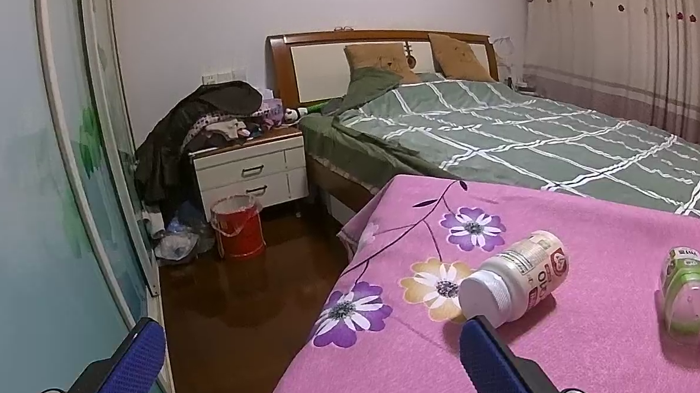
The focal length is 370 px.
From what you can see, is the red bucket at pixel (237, 221) narrow enough to fit between fingers opened to 40 centimetres?
=> yes
To sit in the horizontal centre of the image, should the red bucket at pixel (237, 221) move right or left?
=> right
